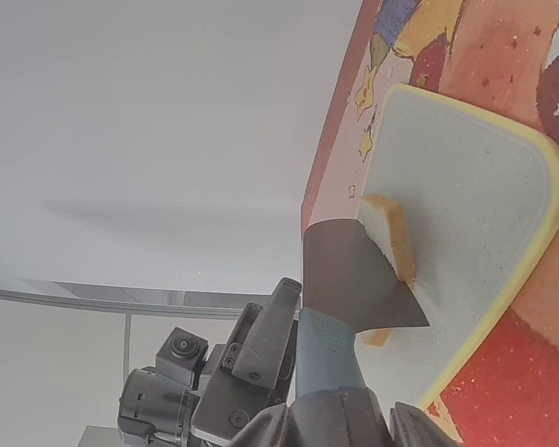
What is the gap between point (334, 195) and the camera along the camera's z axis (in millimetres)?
417

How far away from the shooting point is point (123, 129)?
602 millimetres

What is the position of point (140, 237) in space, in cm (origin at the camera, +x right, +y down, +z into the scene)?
(-49.9, 3.9, 102.9)

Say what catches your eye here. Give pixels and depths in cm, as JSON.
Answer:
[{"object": "blade", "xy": [357, 279], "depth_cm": 15.4}, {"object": "bread", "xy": [393, 236], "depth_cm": 17.1}]

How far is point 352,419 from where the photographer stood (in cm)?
6.5

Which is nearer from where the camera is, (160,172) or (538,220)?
(538,220)

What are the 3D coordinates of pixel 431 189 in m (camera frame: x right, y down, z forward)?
(0.087, -0.022, 0.156)

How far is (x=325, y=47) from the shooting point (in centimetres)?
42.7

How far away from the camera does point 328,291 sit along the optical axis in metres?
0.143

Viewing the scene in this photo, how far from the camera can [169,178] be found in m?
0.742

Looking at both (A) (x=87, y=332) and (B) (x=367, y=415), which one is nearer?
(B) (x=367, y=415)

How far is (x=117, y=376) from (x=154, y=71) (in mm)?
636

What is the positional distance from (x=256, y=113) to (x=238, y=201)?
0.303 metres

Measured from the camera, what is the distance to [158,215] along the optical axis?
2.962ft

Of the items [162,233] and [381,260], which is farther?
[162,233]

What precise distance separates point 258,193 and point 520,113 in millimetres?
704

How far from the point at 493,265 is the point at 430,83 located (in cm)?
13.3

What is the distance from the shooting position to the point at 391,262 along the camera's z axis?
17.1 cm
